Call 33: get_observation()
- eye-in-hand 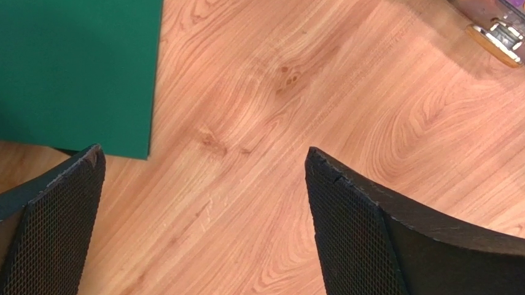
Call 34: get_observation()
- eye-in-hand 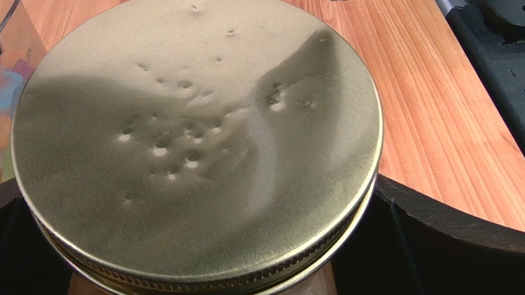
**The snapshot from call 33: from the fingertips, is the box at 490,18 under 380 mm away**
yes

